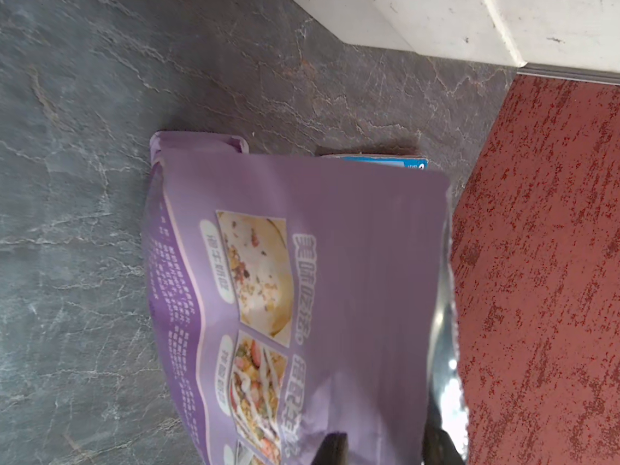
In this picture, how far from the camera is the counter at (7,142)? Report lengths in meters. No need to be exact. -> 0.21 m
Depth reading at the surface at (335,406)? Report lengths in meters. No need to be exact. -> 0.11 m
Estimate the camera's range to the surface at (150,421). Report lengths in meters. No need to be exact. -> 0.31 m
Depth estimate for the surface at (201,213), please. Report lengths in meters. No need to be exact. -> 0.17 m
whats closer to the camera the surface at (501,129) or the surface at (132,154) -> the surface at (132,154)
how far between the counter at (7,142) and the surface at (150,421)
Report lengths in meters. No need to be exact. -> 0.20 m
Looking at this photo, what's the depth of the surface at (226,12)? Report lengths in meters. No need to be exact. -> 0.25 m
